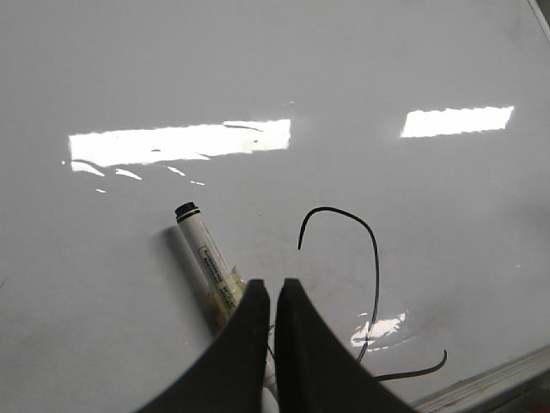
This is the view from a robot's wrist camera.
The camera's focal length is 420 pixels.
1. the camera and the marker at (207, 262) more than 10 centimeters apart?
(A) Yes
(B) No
A
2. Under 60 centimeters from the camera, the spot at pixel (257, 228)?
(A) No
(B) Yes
B
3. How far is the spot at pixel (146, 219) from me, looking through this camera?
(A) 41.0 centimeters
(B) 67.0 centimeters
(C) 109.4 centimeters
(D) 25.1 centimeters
D
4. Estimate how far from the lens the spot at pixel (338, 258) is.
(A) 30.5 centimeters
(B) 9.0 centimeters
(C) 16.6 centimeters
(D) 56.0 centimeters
A
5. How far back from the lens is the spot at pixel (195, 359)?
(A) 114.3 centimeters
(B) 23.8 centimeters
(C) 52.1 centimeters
B
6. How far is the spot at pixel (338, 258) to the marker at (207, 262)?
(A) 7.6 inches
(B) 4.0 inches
B
